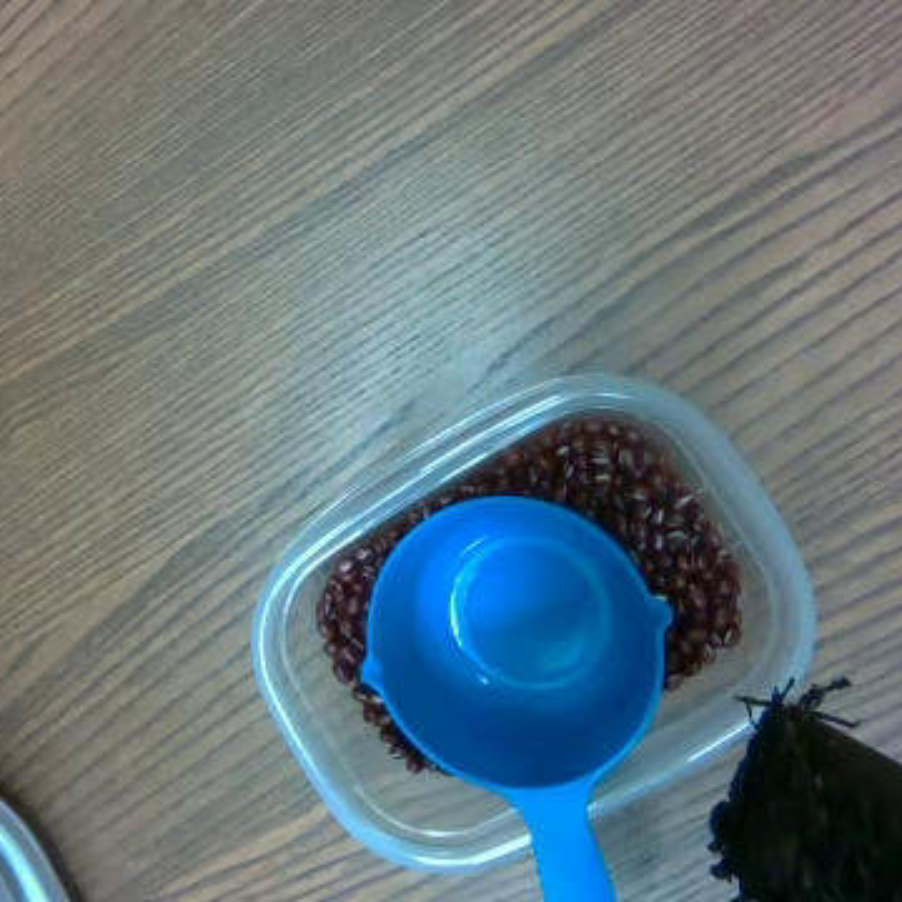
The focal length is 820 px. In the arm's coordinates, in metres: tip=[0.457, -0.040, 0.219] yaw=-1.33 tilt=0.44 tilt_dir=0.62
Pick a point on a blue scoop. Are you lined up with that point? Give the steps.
Blue scoop: pixel (517, 612)
Going straight down, the gripper lands at: (447, 546)
Offset right in the image ≈ 0.022 m
Offset up in the image ≈ -0.024 m
Image right, in the arm's axes = (cos(yaw), sin(yaw)) = (cos(-1.33), sin(-1.33)) = (0.238, -0.971)
Image up, in the arm's axes = (-sin(yaw), cos(yaw)) = (0.971, 0.238)
Move = offset right × image right + offset up × image up = 0.022 × (0.238, -0.971) + (-0.024) × (0.971, 0.238) = (-0.018, -0.027) m
New position = tip + move = (0.457, -0.040) + (-0.018, -0.027) = (0.439, -0.067) m
Length of the move = √((-0.018)² + (-0.027)²) = 0.032 m
Lined up (within 0.02 m)? 0.032 ≥ 0.02, so no
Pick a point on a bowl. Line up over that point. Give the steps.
Bowl: pixel (432, 825)
Going straight down, the gripper lands at: (447, 546)
Offset right in the image ≈ -0.003 m
Offset up in the image ≈ -0.089 m
Image right, in the arm's axes = (cos(yaw), sin(yaw)) = (cos(-1.33), sin(-1.33)) = (0.238, -0.971)
Image up, in the arm's axes = (-sin(yaw), cos(yaw)) = (0.971, 0.238)
Move = offset right × image right + offset up × image up = -0.003 × (0.238, -0.971) + (-0.089) × (0.971, 0.238) = (-0.087, -0.018) m
New position = tip + move = (0.457, -0.040) + (-0.087, -0.018) = (0.370, -0.058) m
Length of the move = √((-0.087)² + (-0.018)²) = 0.089 m
Already lined up (within 0.02 m)? 0.089 ≥ 0.02, so no
